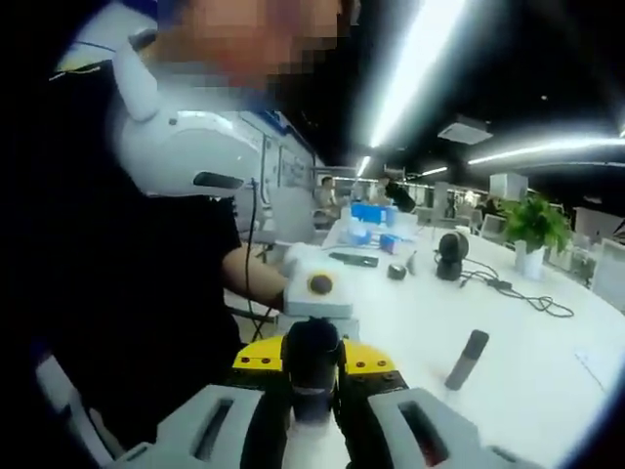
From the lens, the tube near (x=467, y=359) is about 15.6 centimetres away.
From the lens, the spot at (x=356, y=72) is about 201.2 centimetres away.
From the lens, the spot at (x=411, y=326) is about 30.9 centimetres away.
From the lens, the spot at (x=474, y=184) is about 367.6 centimetres away.
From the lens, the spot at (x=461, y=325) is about 29.3 centimetres away.
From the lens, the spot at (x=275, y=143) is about 296.1 centimetres away.
